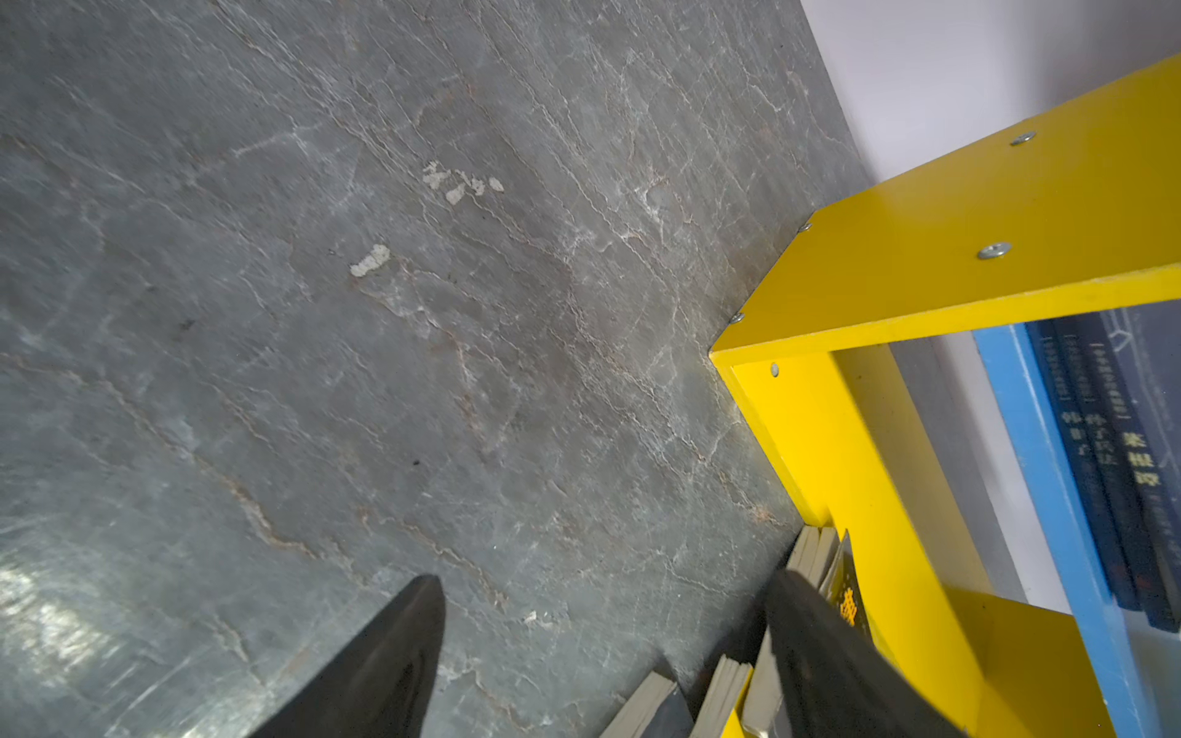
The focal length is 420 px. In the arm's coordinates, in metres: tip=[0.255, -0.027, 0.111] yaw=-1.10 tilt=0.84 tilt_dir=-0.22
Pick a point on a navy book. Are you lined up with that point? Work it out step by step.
Navy book: at (1084, 377)
Spot straight below the gripper: (452, 522)
Offset right in the picture ≈ 0.200 m
Offset up in the picture ≈ 0.055 m
Picture right, in the arm's axes = (cos(yaw), sin(yaw)) = (cos(-1.10), sin(-1.10)) = (0.454, -0.891)
Picture up, in the arm's axes = (-sin(yaw), cos(yaw)) = (0.891, 0.454)
Move = offset right * picture right + offset up * picture up = 0.200 * (0.454, -0.891) + 0.055 * (0.891, 0.454) = (0.140, -0.153) m
New position = tip + move = (0.255, -0.027) + (0.140, -0.153) = (0.395, -0.180) m
Distance to move = sqrt(0.140^2 + (-0.153)^2) = 0.207 m
Lined up (within 0.02 m)? 0.207 >= 0.02, so no
